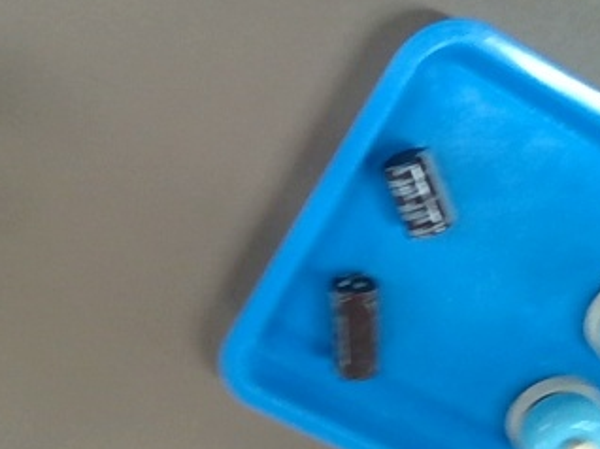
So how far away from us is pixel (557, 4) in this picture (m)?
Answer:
0.421 meters
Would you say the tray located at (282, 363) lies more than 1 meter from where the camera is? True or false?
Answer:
false
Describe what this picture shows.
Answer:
A blue tray on a grey-brown surface holds two small dark cylinders, with pale round objects partly visible at the right edge.
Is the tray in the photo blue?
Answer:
Yes, it is blue.
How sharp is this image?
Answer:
The image is somewhat blurry, with soft edges and little fine detail.
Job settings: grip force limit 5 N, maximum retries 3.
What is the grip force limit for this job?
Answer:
5 N
